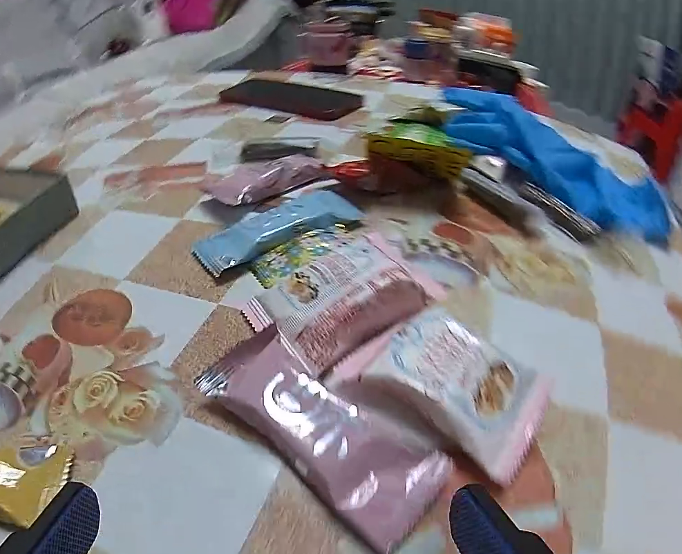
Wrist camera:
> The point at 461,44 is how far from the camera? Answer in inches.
37.5 in
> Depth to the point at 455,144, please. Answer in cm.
33.3 cm
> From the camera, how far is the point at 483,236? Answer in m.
0.257 m
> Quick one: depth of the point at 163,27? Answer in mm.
1548 mm
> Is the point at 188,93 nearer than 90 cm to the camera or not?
Yep
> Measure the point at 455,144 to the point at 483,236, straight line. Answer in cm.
11.3 cm
